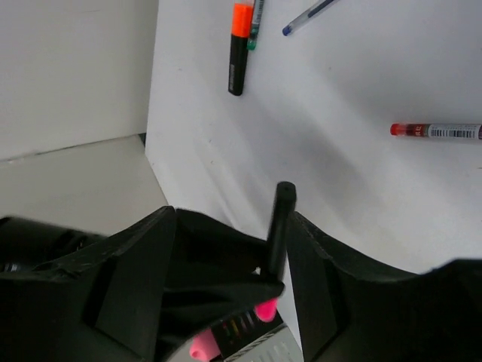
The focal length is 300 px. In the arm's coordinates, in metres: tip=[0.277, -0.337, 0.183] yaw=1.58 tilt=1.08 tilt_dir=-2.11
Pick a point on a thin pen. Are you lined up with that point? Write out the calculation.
Thin pen: pixel (257, 19)
Going straight down, the gripper lands at: (413, 162)
Offset right in the image: about -0.197 m
Offset up in the image: about 0.114 m
Image right, in the arm's axes = (cos(yaw), sin(yaw)) = (cos(1.58), sin(1.58)) = (-0.009, 1.000)
Image up, in the arm's axes = (-sin(yaw), cos(yaw)) = (-1.000, -0.009)
Move = offset right * image right + offset up * image up = -0.197 * (-0.009, 1.000) + 0.114 * (-1.000, -0.009) = (-0.112, -0.198) m
Goal = tip + move = (0.277, -0.337) + (-0.112, -0.198) = (0.165, -0.535) m
Distance to move = sqrt((-0.112)^2 + (-0.198)^2) = 0.227 m
Lined up (within 0.02 m)? 0.227 >= 0.02, so no
